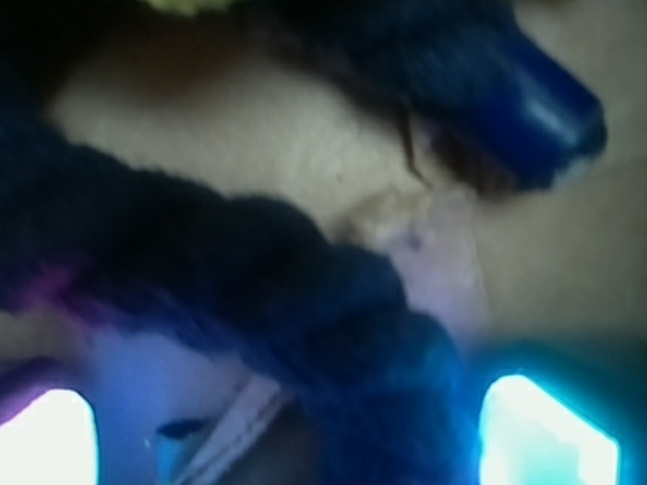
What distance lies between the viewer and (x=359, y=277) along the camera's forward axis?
0.160 ft

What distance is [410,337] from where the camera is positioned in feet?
0.161

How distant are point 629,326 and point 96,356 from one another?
75mm

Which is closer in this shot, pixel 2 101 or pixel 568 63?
pixel 2 101

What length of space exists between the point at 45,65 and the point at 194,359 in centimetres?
4.4

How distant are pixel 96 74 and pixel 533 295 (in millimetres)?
67

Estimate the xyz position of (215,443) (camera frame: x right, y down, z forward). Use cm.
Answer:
(-1.5, 2.8, 6.8)

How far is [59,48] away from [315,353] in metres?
0.050

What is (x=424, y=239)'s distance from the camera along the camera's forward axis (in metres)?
0.069

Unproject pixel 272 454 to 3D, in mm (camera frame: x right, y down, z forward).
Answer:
(-7, 30, 70)

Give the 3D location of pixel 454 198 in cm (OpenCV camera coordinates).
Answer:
(1.8, -0.6, 6.9)

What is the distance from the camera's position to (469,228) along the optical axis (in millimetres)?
70

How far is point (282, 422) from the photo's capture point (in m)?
0.069

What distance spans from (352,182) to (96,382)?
0.045m

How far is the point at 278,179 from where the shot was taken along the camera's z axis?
67 millimetres

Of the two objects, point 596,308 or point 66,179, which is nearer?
point 66,179

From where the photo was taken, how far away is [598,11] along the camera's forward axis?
0.220ft

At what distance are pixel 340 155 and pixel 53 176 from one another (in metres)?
0.037

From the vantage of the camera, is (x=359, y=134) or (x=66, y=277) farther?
(x=359, y=134)

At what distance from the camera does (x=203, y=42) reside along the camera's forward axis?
0.206ft

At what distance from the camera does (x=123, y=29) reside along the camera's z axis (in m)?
0.061
